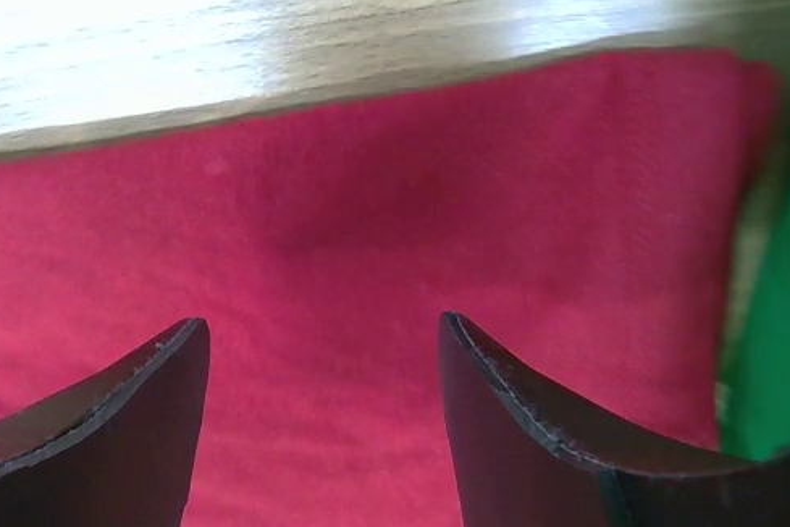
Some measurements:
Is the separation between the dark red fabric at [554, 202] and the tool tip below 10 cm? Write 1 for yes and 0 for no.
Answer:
1
